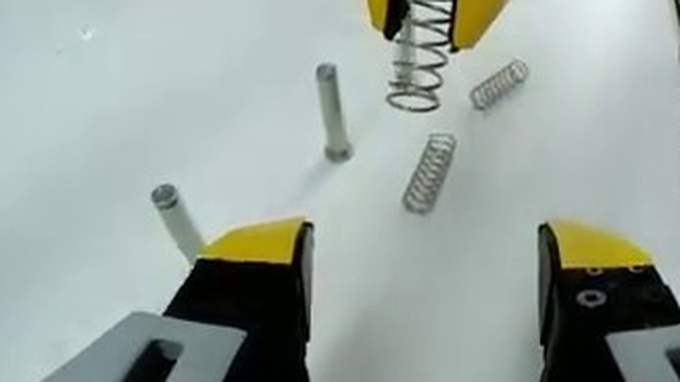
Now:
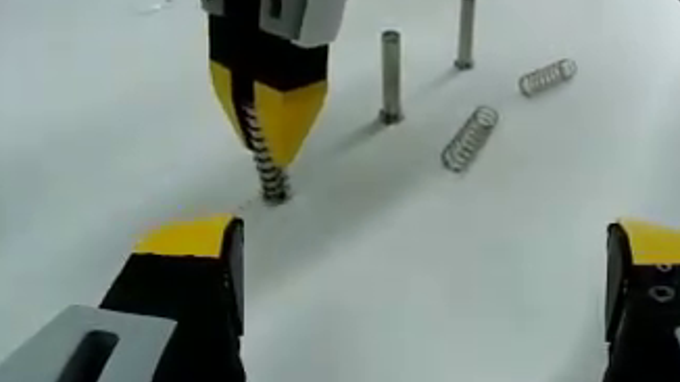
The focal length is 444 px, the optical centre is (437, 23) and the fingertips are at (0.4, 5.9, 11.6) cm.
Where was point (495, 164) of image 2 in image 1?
[458, 192]
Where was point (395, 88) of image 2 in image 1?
[338, 122]
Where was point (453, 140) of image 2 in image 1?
[412, 179]
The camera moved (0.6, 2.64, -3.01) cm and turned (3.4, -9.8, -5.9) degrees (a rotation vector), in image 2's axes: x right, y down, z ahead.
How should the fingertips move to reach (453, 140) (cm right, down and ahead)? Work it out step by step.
In image 1: (412, 179)
Lens distortion: small
With the camera's turn undone = (412, 179) rotated by (-3.4, 9.8, 5.9) degrees = (471, 210)
Shift in y = 210 - 140 = 70 px
Pixels from centre = 210 - 23 = 187 px
Depth = (focal length * move down - pixels from centre * move ahead) / shift = (444 * 2.64 - 187 * (-3.01)) / 70 = (1172.16 - (-562.87)) / 70 = 1735.03 / 70 = 24.8 cm
Right of the camera ~ 0.9 cm
Down from the camera ~ 6.7 cm
Offset = (right, down, depth) - fingertips = (0.9, 6.7, 24.8) - (0.4, 5.9, 11.6) = (0.5, 0.8, 13.2) cm
Would the fingertips close on that exact spot? no
